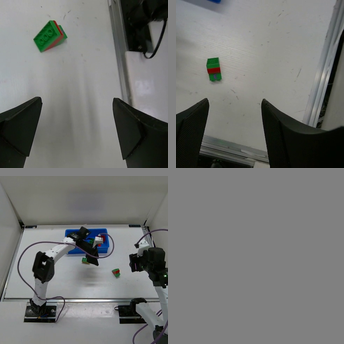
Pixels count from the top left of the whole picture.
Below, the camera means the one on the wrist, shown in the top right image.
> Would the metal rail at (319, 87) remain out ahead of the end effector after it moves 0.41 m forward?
no
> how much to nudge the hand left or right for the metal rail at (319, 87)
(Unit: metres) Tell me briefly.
Close to 0.26 m to the right.
